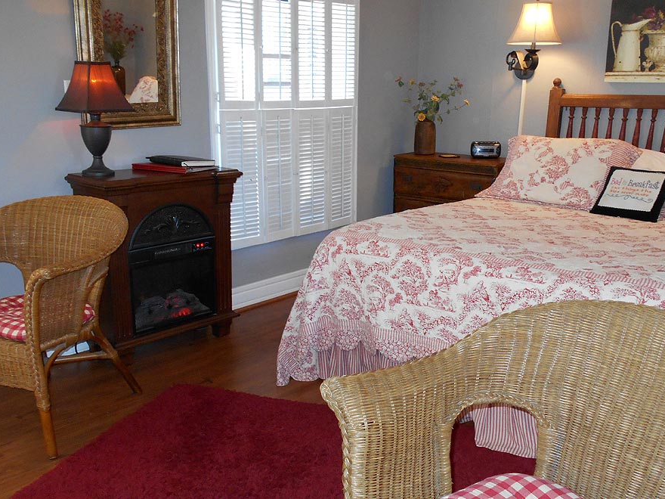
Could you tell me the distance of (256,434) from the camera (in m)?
2.55

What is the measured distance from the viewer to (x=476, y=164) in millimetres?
4251

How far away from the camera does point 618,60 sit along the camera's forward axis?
12.9 ft

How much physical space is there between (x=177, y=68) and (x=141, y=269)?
105 cm

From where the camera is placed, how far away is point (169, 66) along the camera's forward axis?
3.38 m

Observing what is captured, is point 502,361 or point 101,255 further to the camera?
point 101,255

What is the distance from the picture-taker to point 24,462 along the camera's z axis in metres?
2.36

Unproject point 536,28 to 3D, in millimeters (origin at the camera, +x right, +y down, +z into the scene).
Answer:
(1250, -1352, 4046)

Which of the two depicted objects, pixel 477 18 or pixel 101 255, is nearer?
pixel 101 255

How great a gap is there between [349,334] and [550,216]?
1196 mm

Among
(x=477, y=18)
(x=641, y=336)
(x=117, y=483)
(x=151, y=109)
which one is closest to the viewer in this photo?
(x=641, y=336)

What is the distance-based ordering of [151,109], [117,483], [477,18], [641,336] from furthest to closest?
1. [477,18]
2. [151,109]
3. [117,483]
4. [641,336]

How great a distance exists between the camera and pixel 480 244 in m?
2.62

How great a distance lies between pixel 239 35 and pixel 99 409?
2058 millimetres

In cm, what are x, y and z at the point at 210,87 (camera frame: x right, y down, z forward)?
(-66, -87, 361)

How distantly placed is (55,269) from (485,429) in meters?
1.63

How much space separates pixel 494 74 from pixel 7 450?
366 cm

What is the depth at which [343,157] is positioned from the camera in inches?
175

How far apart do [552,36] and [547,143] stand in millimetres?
784

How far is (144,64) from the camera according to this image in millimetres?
3290

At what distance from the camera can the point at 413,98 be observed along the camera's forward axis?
4.93 m

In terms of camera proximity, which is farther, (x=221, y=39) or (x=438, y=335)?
(x=221, y=39)

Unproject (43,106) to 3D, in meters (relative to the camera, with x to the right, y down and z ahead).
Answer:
(-1.28, -0.63, 3.01)
